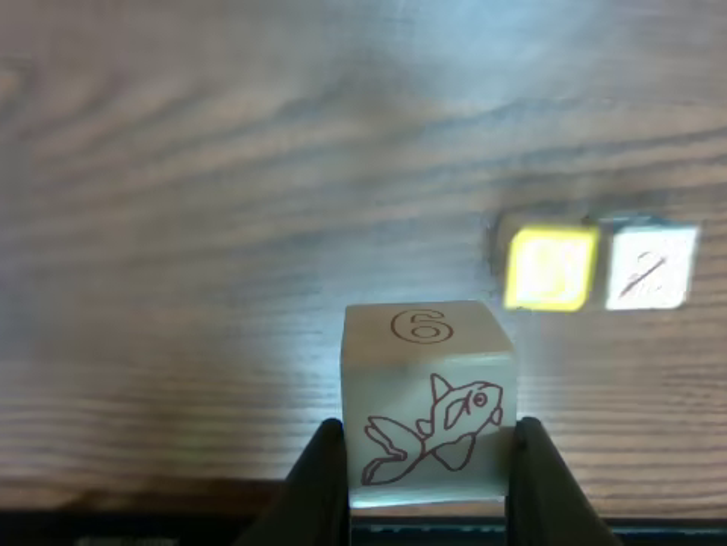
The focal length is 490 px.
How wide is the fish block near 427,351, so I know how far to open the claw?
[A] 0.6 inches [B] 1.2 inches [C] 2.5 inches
[B] 1.2 inches
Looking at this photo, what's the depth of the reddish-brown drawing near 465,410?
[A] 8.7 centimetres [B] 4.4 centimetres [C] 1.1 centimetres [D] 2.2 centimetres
[A] 8.7 centimetres
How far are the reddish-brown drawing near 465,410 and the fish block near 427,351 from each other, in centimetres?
1.2 centimetres
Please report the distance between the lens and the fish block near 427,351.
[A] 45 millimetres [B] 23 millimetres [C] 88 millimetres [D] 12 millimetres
[C] 88 millimetres
